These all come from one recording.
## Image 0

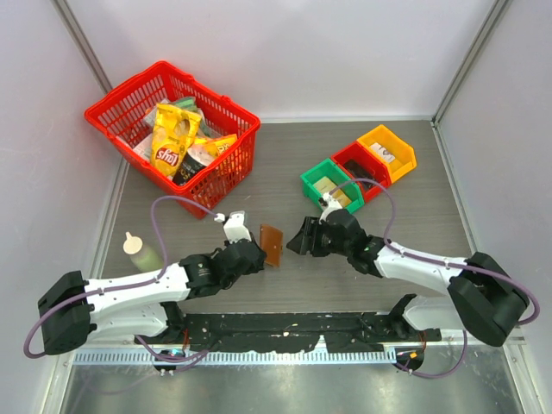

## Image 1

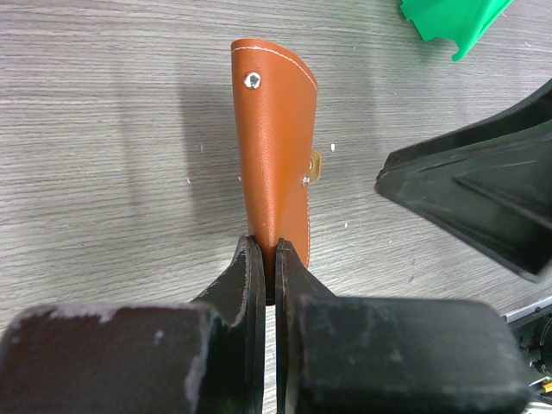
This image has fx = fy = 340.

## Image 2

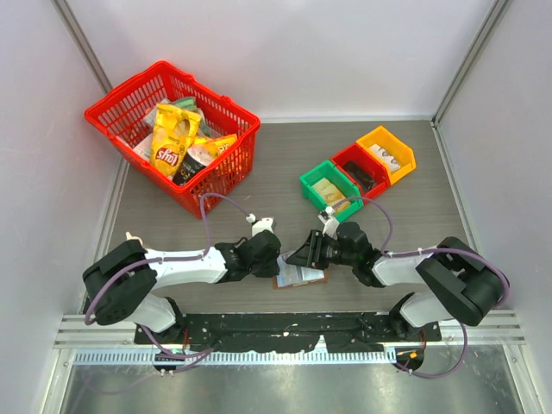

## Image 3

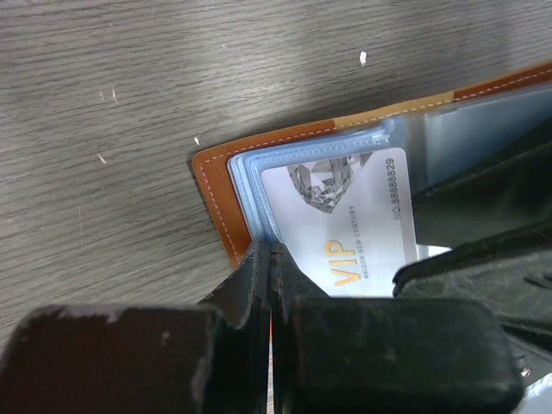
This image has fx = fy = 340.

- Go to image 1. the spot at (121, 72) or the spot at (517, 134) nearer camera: the spot at (517, 134)
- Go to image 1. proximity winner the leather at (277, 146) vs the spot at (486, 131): the leather at (277, 146)
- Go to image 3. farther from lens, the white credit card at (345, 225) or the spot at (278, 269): the white credit card at (345, 225)
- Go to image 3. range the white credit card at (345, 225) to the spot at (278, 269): 0.04 meters
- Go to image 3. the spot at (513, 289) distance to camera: 0.09 meters
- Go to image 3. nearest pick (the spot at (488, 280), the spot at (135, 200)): the spot at (488, 280)
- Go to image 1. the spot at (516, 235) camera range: 0.15 meters
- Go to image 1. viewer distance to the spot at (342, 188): 0.27 meters
